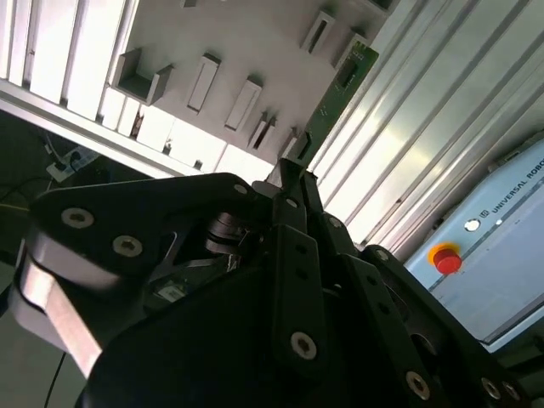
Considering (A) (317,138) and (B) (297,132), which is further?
(B) (297,132)

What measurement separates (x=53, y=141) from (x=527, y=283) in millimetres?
1458

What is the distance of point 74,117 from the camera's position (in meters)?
0.373

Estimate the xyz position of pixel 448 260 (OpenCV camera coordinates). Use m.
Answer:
(0.206, 0.068, 0.387)

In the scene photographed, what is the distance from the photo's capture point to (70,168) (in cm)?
129.7

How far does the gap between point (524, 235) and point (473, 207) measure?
0.089m

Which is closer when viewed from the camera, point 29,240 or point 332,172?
point 29,240

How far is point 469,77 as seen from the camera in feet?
1.111

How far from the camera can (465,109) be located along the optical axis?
1.166 ft

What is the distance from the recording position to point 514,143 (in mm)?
373

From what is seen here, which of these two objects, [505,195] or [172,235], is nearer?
[172,235]

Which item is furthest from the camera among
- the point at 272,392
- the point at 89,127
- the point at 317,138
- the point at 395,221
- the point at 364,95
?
the point at 395,221

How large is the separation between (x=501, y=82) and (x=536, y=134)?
0.070 metres

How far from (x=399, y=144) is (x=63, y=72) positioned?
37.1cm

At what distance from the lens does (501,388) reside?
0.268 ft

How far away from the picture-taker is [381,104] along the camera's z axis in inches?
13.99

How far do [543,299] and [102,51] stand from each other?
0.628 meters

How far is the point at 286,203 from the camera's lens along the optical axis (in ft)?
0.391

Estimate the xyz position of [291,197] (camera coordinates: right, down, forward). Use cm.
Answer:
(0.8, -0.2, 12.5)

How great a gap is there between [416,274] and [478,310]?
0.428 ft

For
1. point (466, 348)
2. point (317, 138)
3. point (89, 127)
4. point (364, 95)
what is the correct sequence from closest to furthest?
point (466, 348) < point (317, 138) < point (364, 95) < point (89, 127)

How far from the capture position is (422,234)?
1.442 feet

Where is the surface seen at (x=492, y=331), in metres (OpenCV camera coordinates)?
(0.327, 0.190, 0.490)
